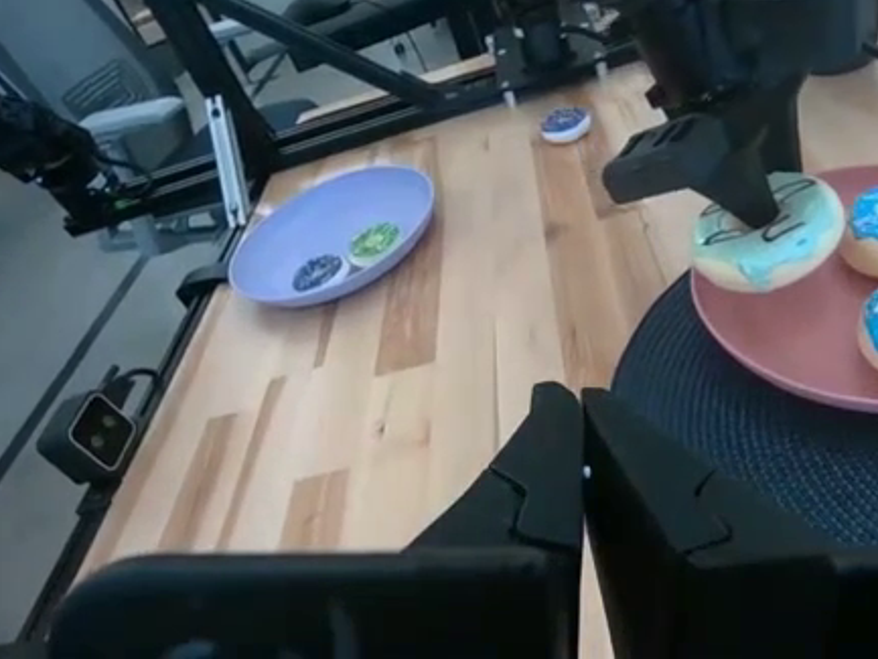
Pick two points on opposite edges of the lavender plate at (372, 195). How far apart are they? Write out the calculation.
True size ≈ 18.8 cm
Edge pixels: (234, 285), (433, 193)
Size in pixels = √((433 - 234)² + (285 - 193)²) = 219 px
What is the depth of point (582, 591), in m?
0.29
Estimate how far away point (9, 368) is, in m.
2.40
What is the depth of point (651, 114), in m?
0.62
